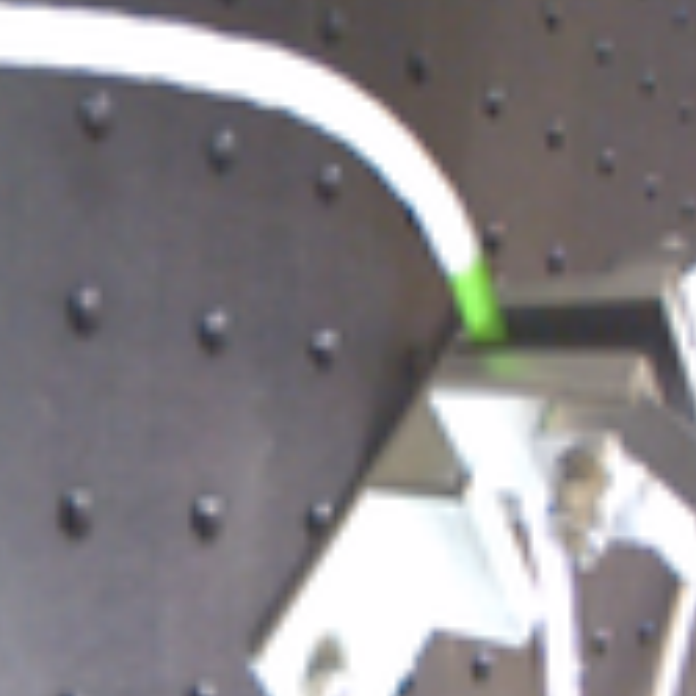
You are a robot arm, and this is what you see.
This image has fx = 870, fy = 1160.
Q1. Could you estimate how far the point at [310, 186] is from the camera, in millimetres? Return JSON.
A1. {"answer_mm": 172}

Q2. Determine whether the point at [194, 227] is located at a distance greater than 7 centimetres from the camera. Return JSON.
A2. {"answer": true}

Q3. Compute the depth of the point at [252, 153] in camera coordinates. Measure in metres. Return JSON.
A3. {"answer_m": 0.163}

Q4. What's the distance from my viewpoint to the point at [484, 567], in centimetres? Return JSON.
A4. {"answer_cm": 16.1}

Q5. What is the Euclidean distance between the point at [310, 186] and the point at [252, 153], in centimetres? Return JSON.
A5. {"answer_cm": 1.4}

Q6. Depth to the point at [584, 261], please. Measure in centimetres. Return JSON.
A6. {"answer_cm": 23.2}

